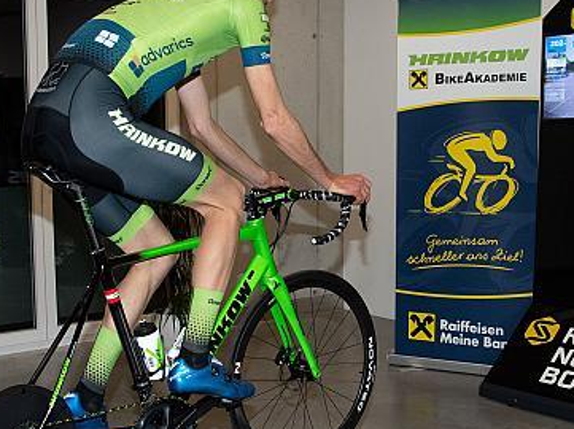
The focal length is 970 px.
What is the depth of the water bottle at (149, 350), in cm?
292.4
